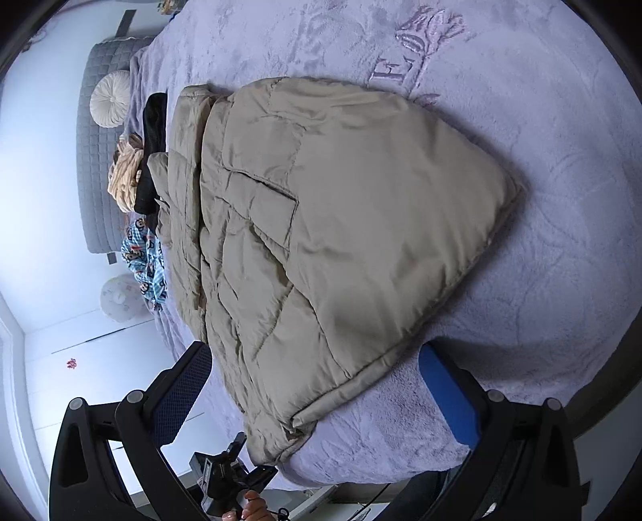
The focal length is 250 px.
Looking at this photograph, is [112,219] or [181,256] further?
[112,219]

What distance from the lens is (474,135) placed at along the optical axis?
0.270ft

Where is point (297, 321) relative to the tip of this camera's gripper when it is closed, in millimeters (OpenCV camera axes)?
(-12, -5, 28)

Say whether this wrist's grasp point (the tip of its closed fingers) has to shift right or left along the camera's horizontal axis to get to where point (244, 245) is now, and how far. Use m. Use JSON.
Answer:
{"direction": "left", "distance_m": 0.062}

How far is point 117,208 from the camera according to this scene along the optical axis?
54.15 inches

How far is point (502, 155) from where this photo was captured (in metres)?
0.075

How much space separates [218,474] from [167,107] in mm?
872

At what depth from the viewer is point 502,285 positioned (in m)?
0.083

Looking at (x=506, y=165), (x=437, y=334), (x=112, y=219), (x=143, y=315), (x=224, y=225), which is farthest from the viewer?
(x=143, y=315)

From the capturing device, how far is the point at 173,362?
78.74 inches

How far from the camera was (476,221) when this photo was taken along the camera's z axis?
2.78 inches

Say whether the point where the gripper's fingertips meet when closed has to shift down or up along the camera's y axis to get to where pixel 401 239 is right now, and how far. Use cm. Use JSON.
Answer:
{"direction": "up", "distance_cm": 5.0}

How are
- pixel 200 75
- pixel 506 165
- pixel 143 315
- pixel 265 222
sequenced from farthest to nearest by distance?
pixel 143 315 → pixel 200 75 → pixel 265 222 → pixel 506 165

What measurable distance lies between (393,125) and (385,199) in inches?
1.35

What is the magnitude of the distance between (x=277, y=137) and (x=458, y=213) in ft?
0.458

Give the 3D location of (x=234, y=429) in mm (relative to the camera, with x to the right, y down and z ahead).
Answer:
(-269, 530, 690)

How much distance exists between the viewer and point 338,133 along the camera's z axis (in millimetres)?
112

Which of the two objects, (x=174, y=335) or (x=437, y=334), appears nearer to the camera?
(x=437, y=334)

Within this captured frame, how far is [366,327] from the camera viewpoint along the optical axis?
0.368 ft

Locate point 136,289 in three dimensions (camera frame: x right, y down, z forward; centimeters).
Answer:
(-178.1, 15.7, 201.7)

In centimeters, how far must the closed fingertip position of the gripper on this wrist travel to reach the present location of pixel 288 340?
4.2

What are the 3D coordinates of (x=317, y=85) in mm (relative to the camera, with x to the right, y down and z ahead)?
(2, -115, 119)

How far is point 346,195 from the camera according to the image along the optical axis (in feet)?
0.372

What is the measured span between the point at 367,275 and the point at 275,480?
685mm

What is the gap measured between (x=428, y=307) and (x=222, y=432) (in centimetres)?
120.5

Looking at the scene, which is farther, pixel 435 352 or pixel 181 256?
pixel 181 256

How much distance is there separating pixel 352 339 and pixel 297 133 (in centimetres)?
13.0
